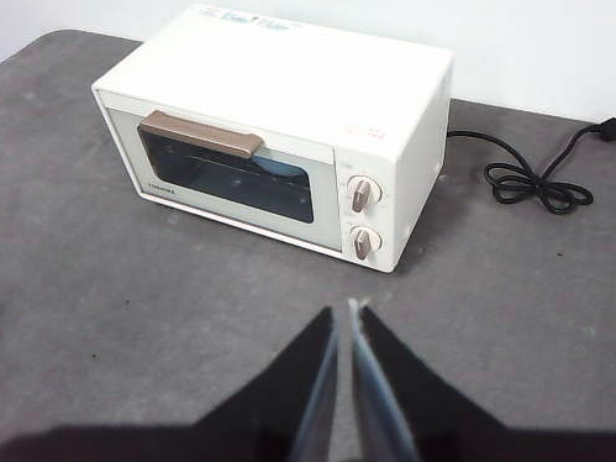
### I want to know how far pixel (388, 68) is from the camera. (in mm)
609 millimetres from the camera.

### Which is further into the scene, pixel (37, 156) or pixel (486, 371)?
My answer is pixel (37, 156).

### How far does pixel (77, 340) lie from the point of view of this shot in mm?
About 645 millimetres from the camera.

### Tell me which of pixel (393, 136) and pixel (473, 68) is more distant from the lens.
Pixel (473, 68) is further away.

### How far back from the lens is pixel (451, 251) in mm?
Somewhere near 688 millimetres.

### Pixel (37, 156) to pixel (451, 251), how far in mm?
629 millimetres or so.

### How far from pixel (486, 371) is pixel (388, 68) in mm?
Approximately 344 millimetres.

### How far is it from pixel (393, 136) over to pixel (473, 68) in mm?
It comes to 398 millimetres.

